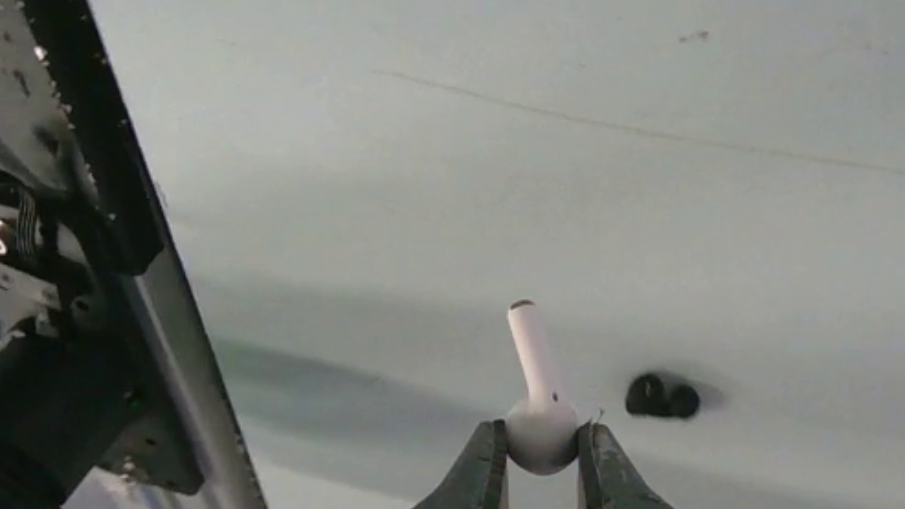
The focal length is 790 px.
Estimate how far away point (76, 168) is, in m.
0.291
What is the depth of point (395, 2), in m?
0.216
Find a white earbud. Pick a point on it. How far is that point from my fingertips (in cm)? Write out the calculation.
Where the fingertips would meet: pixel (547, 432), depth ≈ 14.9 cm
White earbud: pixel (540, 421), depth ≈ 14.1 cm
Forward = object depth - fingertip depth = 14.1 - 14.9 = -0.8 cm
Right of the fingertips ≈ -0.1 cm
Down from the fingertips ≈ -0.3 cm
Total distance = √(forward² + right² + down²) = √((-0.8)² + (-0.1)² + (-0.3)²) = 0.9 cm
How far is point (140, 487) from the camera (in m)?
0.463
